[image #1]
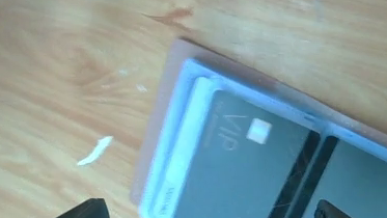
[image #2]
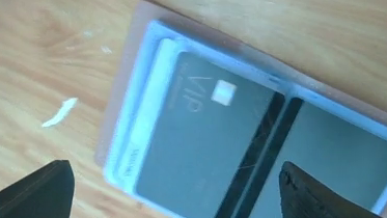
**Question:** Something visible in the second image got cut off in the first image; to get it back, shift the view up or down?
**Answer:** Down

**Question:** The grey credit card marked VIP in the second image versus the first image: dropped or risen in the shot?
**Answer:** Risen

